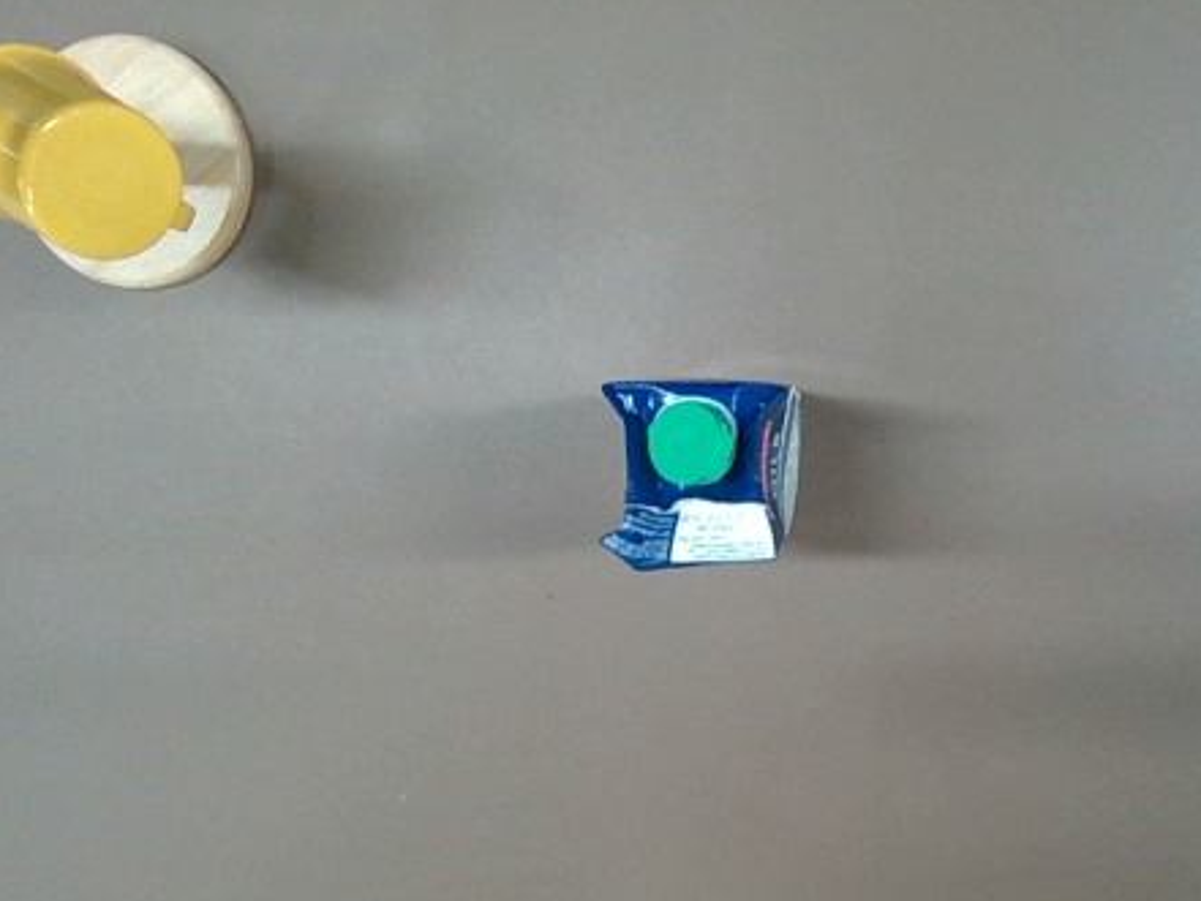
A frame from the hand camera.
Wider than 2 cm? I mean the green cap seen at (693, 434). Yes.
how far away is the green cap seen at (693, 434) from the camera in this shot
Reply in plain English. It's 38.6 cm away.
